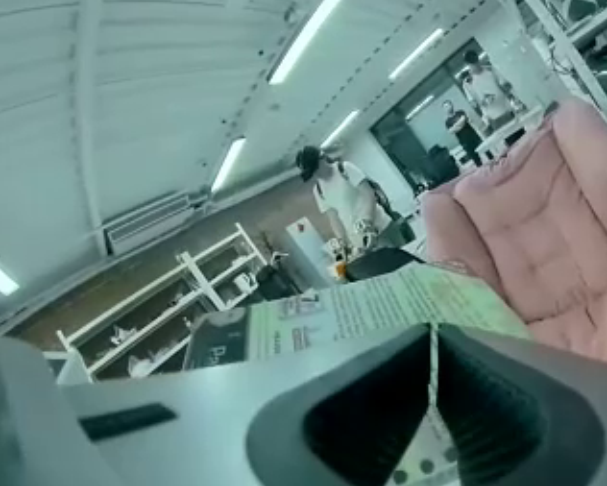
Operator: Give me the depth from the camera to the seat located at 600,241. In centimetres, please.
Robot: 47.6 cm
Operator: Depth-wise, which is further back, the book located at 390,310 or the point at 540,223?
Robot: the point at 540,223
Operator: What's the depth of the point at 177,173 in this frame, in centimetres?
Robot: 456.0 cm
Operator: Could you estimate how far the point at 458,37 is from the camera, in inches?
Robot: 145.1 in
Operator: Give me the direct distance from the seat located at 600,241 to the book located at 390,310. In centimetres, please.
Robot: 68.6 cm
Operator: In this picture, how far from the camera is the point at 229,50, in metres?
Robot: 2.684 m
